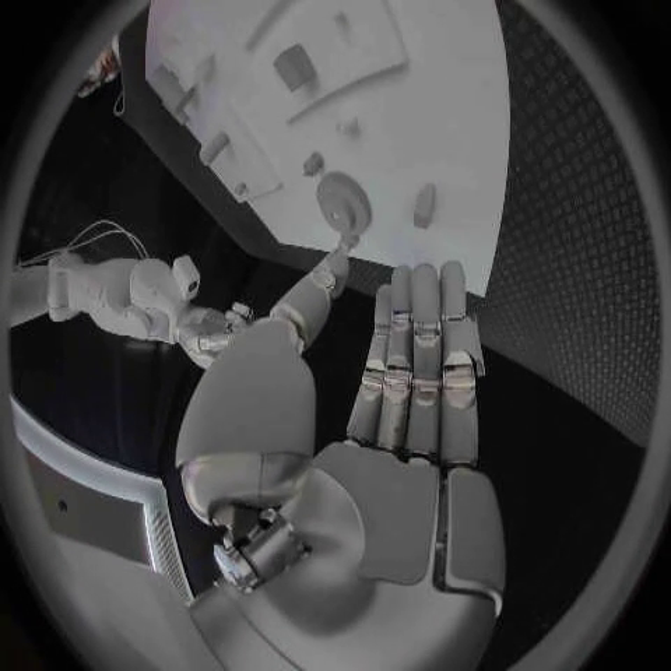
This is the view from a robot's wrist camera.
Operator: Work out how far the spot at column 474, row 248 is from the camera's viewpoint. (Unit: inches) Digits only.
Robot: 5.5
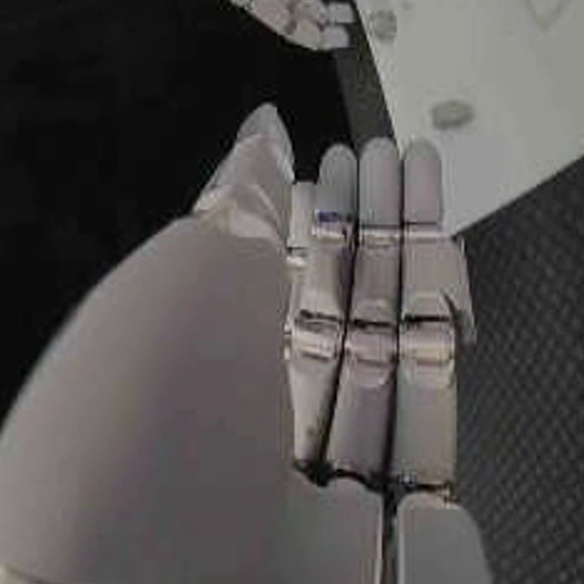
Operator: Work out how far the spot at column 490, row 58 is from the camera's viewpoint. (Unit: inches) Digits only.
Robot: 7.2
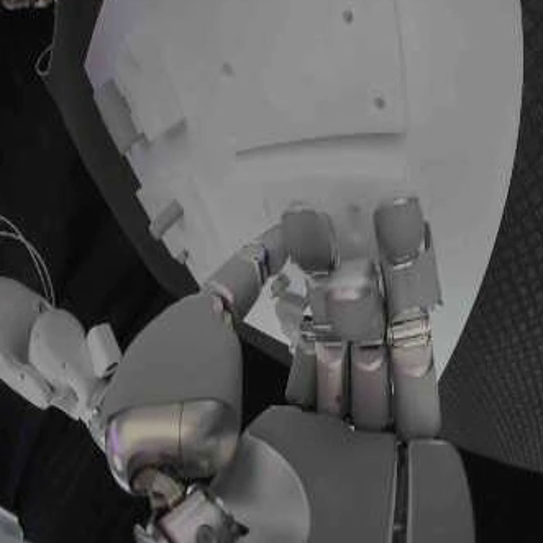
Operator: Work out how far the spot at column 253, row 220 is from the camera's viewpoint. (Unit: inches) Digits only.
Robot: 6.9
